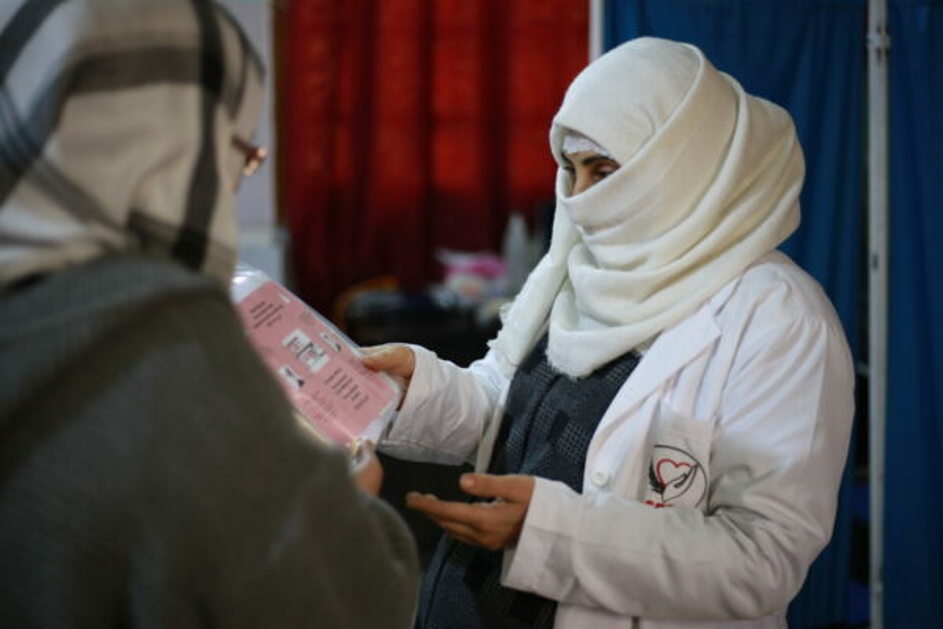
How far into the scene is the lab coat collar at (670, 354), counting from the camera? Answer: 1.78 m
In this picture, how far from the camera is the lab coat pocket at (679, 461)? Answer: 1.73 m
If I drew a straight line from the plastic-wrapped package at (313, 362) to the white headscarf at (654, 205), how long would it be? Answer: 0.48 m
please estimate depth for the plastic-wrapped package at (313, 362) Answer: 1.73 m
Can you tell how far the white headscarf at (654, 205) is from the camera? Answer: 1.84 m
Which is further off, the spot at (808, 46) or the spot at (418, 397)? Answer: the spot at (808, 46)
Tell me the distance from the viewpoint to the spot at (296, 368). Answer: 1.70 m
